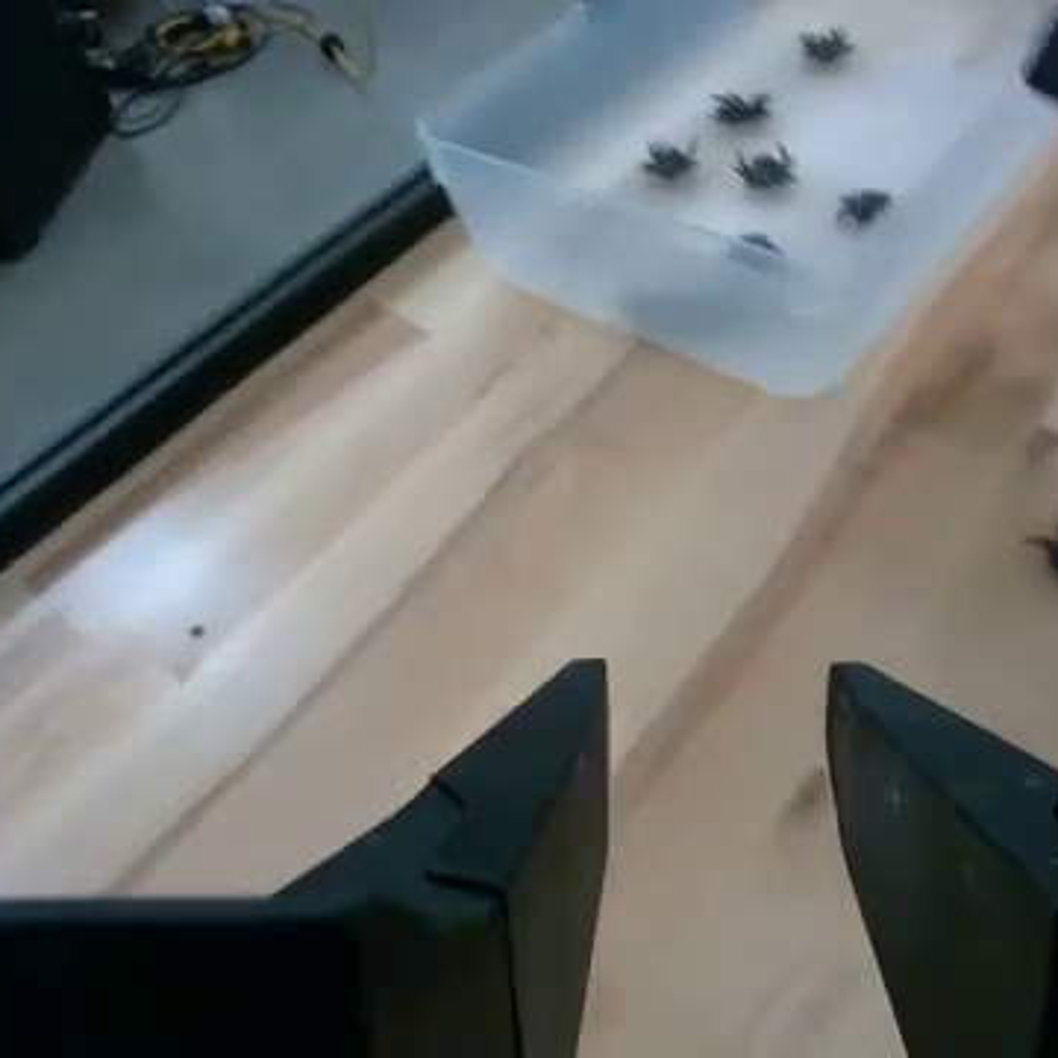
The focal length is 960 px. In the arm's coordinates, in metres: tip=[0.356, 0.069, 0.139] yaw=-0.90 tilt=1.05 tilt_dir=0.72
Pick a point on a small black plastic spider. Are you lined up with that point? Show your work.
Small black plastic spider: pixel (739, 107)
Going straight down, the gripper lands at: (736, 1023)
Error right in the picture ≈ 0.029 m
Error up in the picture ≈ 0.391 m
Picture right, in the arm's axes = (cos(yaw), sin(yaw)) = (cos(-0.90), sin(-0.90)) = (0.622, -0.783)
Picture up, in the arm's axes = (-sin(yaw), cos(yaw)) = (0.783, 0.622)
Move = error right × picture right + error up × picture up = 0.029 × (0.622, -0.783) + 0.391 × (0.783, 0.622) = (0.324, 0.220) m
New position = tip + move = (0.356, 0.069) + (0.324, 0.220) = (0.680, 0.289) m
Distance to move = √(0.324² + 0.220²) = 0.392 m
Lined up (within 0.02 m)? 0.392 ≥ 0.02, so no
